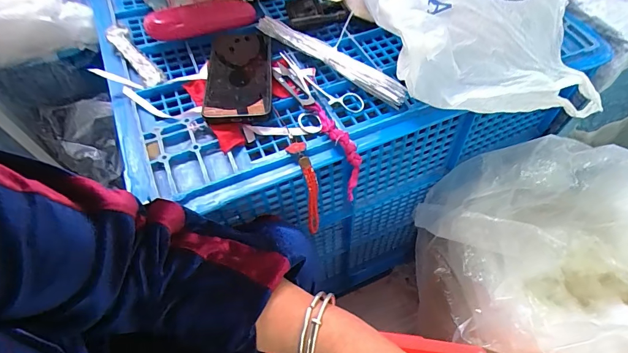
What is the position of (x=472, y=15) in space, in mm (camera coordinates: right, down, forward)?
(182, -183, 411)

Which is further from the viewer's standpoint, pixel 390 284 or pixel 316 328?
pixel 390 284

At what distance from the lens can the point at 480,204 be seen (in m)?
0.517

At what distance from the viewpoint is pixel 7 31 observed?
70.2 centimetres

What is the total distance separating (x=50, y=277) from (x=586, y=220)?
65.9 centimetres

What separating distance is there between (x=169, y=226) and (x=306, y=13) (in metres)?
0.385

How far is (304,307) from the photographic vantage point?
29.8 centimetres

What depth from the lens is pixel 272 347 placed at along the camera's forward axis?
31.1 cm

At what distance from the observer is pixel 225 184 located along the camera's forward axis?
1.312 ft

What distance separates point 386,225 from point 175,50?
43.4cm

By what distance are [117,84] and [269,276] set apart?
32.4cm

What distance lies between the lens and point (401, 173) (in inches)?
20.82

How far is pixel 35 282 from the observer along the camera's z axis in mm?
252

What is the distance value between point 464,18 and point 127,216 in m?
0.402

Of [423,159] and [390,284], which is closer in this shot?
[423,159]

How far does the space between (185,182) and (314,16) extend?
32.0 centimetres

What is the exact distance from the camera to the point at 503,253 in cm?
49.4

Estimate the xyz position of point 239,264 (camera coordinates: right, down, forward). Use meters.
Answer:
(-0.064, 0.077, 0.319)

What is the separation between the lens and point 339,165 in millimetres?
451

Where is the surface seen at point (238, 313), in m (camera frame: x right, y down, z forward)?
(-0.062, 0.115, 0.308)

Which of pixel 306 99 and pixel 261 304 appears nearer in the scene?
pixel 261 304

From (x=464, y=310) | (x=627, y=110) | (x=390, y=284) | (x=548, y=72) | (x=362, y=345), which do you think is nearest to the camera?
(x=362, y=345)

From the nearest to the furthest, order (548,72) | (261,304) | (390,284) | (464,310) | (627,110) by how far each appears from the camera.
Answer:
(261,304) → (548,72) → (464,310) → (627,110) → (390,284)
